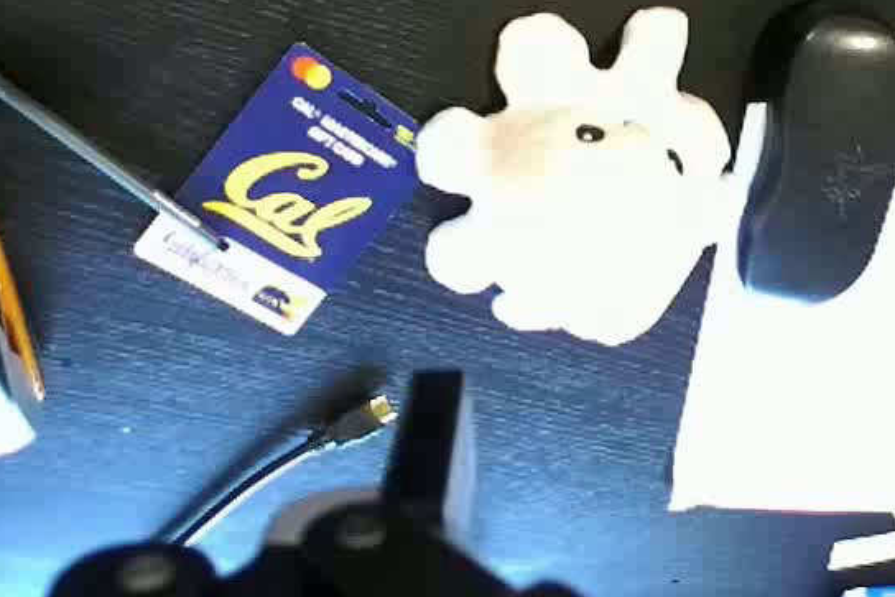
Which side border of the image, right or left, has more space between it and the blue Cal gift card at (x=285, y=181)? Right.
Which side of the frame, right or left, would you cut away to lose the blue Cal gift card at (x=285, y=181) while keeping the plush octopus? Left.
